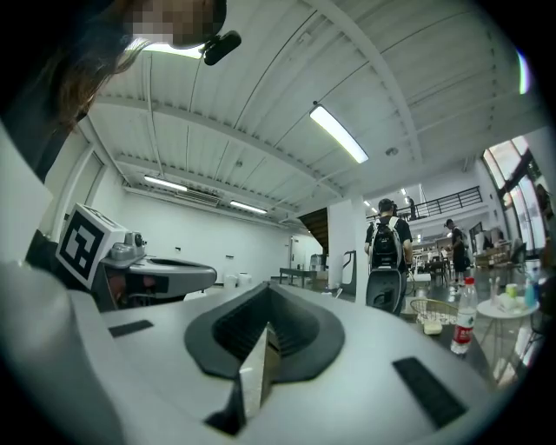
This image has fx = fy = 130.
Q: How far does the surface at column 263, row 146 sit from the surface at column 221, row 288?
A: Just about 4.04 meters.
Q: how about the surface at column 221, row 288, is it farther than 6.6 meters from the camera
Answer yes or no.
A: No
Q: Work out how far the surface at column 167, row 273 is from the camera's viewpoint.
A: It's roughly 0.11 meters from the lens.
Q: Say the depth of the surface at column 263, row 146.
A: 1.91 meters.
